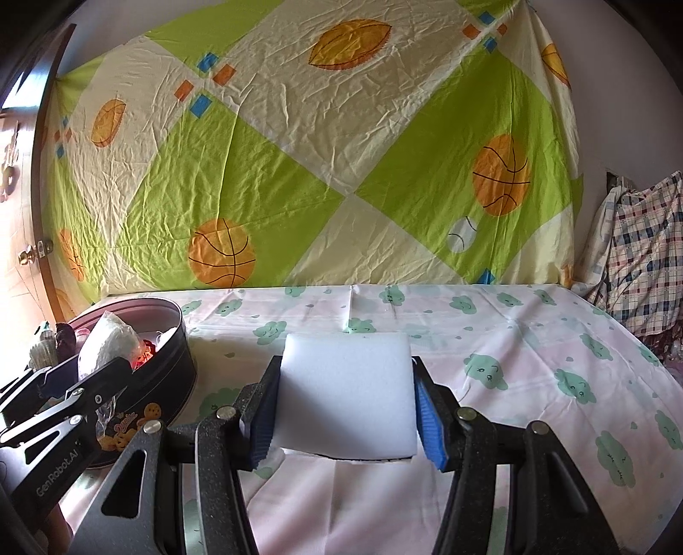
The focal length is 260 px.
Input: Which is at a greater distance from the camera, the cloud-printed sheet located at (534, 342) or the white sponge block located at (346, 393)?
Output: the cloud-printed sheet
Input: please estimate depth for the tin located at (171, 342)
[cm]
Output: 20.7 cm
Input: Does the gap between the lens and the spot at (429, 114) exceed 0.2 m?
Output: yes
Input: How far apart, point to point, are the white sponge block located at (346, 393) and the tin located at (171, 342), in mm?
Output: 200 mm
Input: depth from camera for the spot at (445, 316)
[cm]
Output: 36.4 cm
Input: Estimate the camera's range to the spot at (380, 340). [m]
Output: 0.107 m
